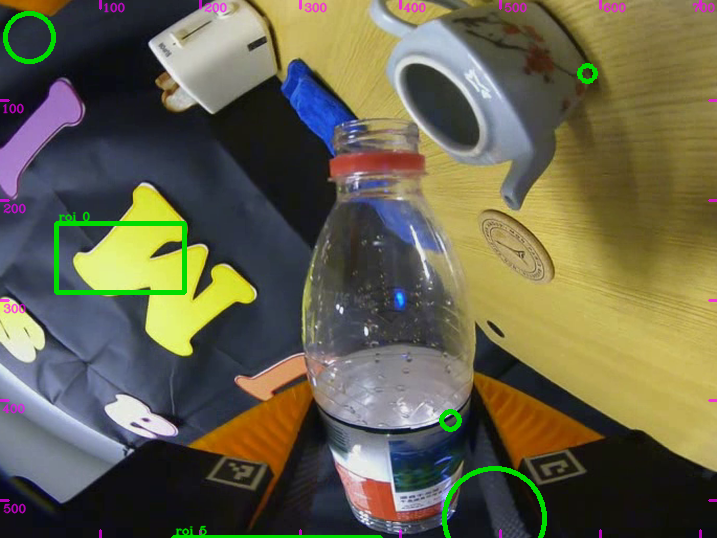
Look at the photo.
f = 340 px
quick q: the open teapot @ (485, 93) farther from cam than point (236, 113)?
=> No.
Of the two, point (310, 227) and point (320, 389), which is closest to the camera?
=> Point (320, 389).
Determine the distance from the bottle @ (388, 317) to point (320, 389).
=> 3.8 cm.
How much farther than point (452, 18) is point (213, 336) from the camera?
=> 57.1 cm.
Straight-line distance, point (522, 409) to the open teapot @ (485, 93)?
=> 13.5 cm.
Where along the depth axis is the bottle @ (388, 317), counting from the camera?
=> 9.0 cm.
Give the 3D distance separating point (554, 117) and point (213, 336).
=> 72.3 cm.
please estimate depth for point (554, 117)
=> 10.9 cm.
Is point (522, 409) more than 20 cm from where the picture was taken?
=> No.
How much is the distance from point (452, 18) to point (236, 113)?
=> 55.2 cm.
